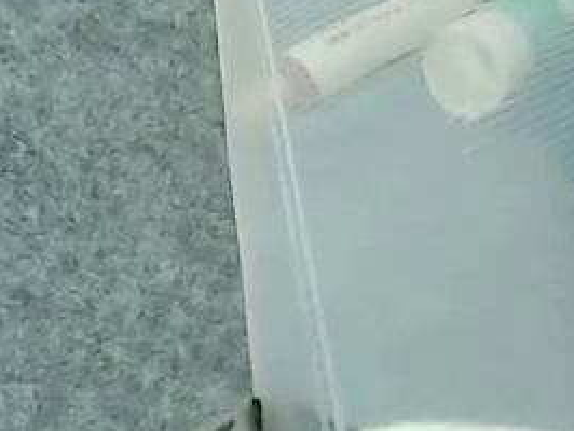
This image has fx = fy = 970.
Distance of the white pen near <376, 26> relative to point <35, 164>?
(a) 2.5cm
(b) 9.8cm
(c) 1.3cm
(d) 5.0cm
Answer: b
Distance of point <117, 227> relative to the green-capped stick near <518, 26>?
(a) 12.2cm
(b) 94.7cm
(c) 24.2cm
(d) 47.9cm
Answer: a
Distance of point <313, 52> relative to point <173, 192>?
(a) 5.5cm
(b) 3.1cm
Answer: a
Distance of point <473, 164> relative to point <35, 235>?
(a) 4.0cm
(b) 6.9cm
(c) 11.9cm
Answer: c
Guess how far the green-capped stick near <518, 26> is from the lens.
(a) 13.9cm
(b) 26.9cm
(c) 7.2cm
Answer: b
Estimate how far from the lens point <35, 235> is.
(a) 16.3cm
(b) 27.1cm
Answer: b
